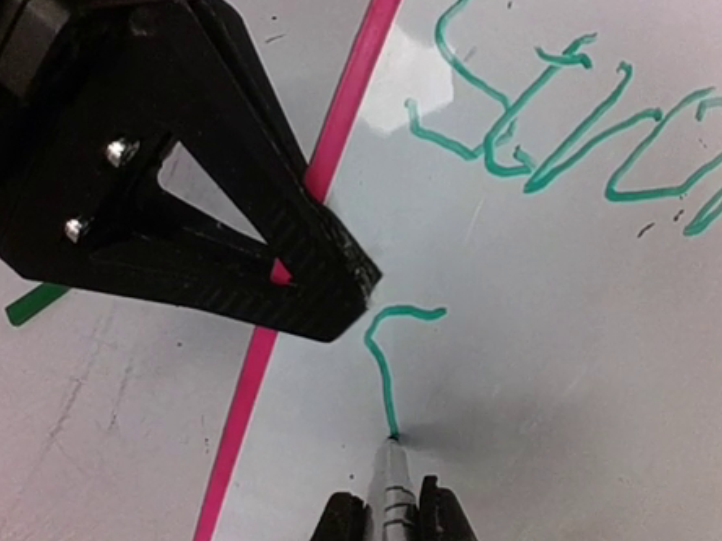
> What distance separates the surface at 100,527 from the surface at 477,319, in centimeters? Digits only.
22.2
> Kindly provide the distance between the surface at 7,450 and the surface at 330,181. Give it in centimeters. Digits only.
24.6
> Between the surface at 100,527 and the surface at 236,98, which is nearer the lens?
surface at 236,98
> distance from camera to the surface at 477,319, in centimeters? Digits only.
12.5
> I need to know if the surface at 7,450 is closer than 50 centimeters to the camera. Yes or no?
Yes.
